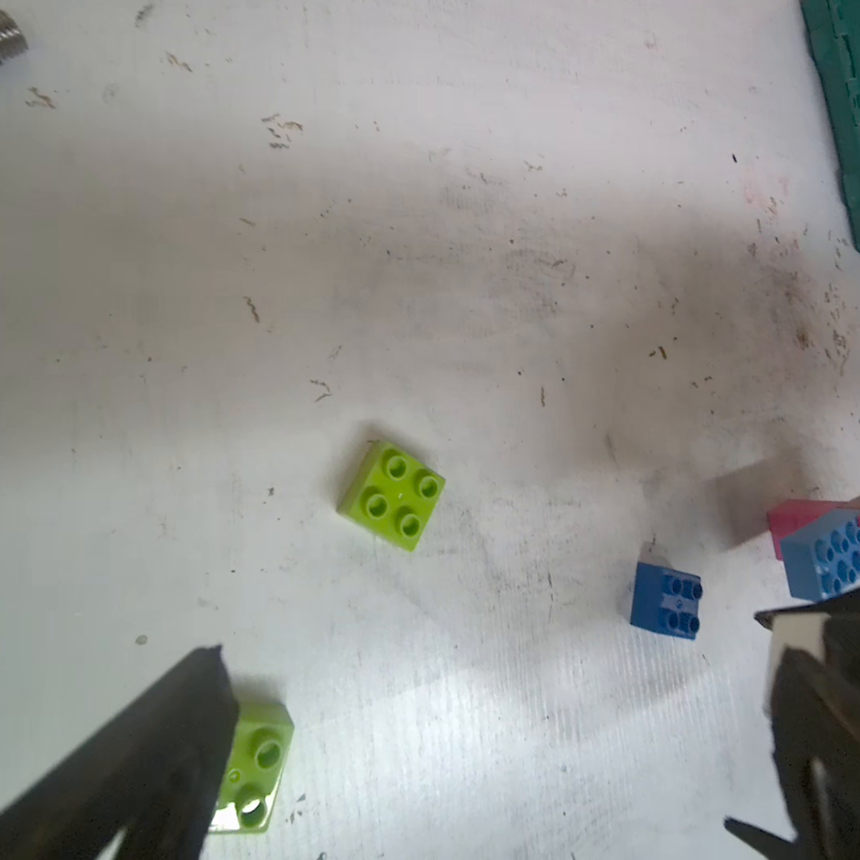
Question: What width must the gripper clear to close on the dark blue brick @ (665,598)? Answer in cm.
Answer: about 3.7 cm

